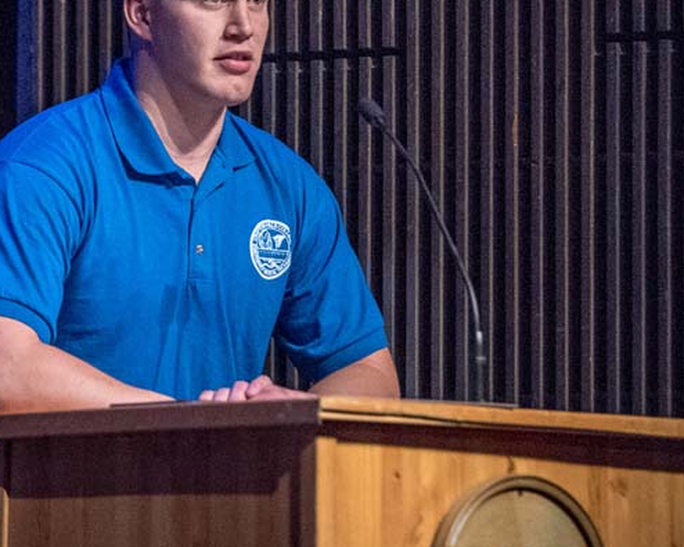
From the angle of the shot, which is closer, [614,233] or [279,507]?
[279,507]

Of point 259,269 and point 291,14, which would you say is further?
point 291,14

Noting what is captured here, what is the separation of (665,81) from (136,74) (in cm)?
157

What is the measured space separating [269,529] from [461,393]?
3.94m

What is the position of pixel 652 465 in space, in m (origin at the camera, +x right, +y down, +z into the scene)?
(0.53, 0.33, 5.59)

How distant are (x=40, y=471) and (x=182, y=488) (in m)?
0.43

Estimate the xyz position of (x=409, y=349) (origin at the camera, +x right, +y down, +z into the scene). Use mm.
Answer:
(169, 192, 8230)

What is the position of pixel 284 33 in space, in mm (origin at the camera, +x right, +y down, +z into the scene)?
(-150, -625, 8531)

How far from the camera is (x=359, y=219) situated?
8.37 meters

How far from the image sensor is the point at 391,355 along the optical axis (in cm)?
781

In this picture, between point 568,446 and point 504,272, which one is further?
point 504,272

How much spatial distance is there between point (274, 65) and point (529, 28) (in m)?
0.77

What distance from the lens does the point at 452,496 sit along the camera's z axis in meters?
4.62

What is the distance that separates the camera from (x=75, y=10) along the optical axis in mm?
8736

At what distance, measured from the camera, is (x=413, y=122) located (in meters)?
8.25

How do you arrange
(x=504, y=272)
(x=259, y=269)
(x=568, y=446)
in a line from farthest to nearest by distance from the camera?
(x=504, y=272) > (x=259, y=269) > (x=568, y=446)

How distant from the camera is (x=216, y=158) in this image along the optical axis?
688cm

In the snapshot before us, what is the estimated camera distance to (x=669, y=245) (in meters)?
7.85

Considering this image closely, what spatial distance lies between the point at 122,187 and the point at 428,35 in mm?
1952

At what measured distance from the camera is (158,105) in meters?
6.83

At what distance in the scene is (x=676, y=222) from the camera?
310 inches

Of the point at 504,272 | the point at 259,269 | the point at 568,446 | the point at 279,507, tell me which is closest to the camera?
the point at 279,507

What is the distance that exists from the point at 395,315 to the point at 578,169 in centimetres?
62
